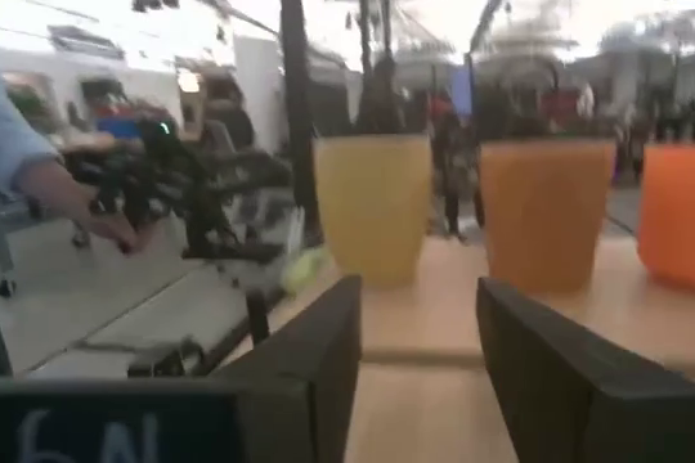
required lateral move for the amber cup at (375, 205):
left
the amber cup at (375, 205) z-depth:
28.9 centimeters
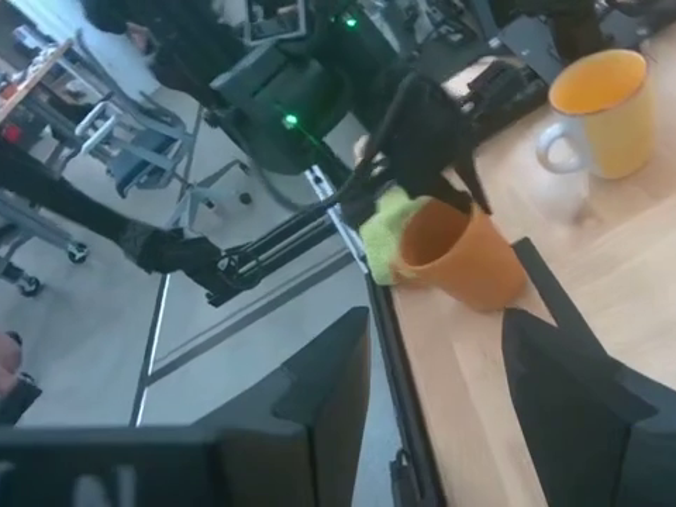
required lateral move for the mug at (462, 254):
right
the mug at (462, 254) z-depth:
38.1 centimeters
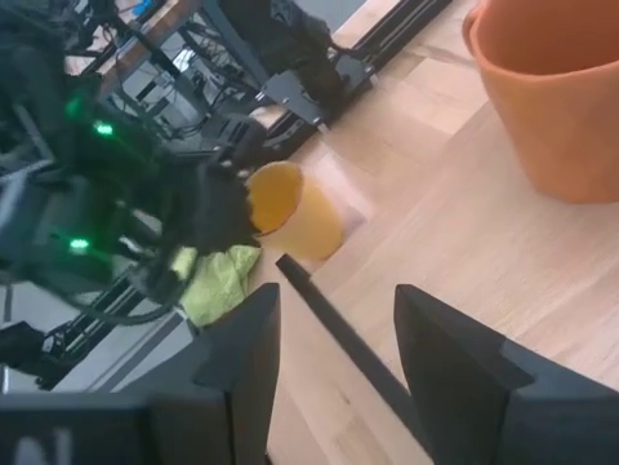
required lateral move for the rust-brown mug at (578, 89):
right
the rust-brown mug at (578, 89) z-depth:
15.7 centimeters
